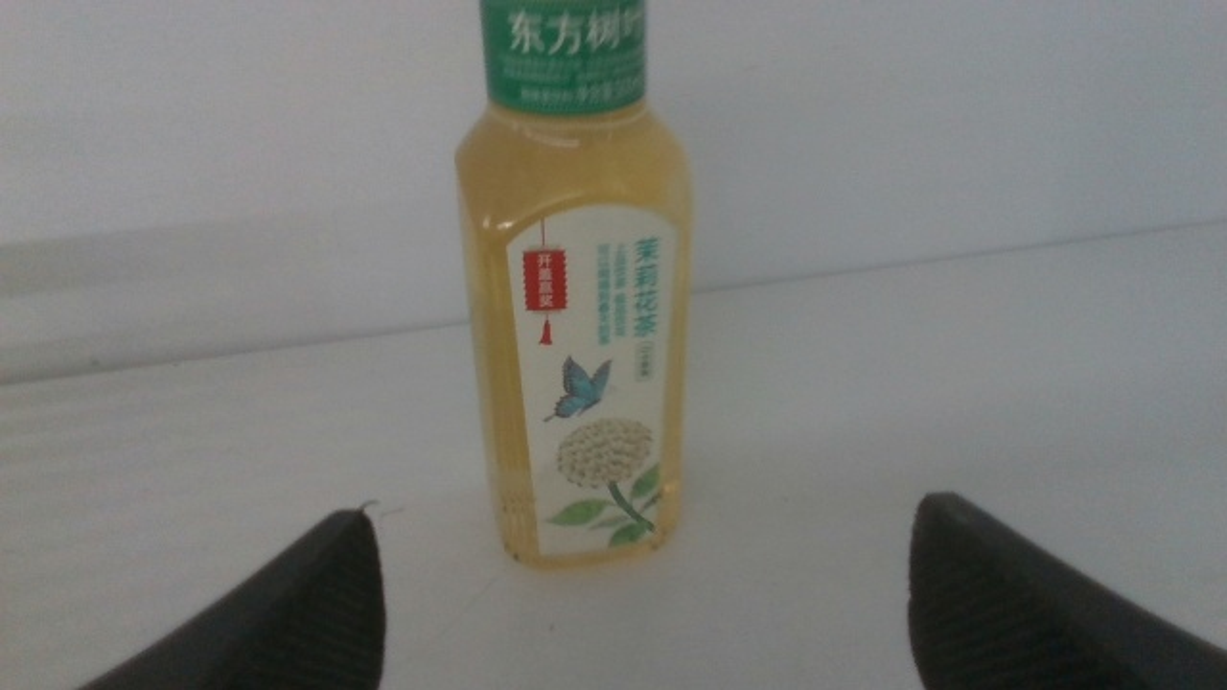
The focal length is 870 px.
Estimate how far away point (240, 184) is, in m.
0.352
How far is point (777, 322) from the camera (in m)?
0.413
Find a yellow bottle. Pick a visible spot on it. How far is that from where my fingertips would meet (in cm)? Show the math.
Where the fingertips would meet: pixel (643, 572), depth ≈ 11.9 cm
Yellow bottle: pixel (572, 171), depth ≈ 20.6 cm
Forward = object depth - fingertip depth = 20.6 - 11.9 = 8.7 cm
Right of the fingertips ≈ -1.4 cm
Down from the fingertips ≈ -7.3 cm
Distance = √(forward² + right² + down²) = √(8.7² + (-1.4)² + (-7.3)²) = 11.4 cm
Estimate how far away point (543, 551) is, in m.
0.272
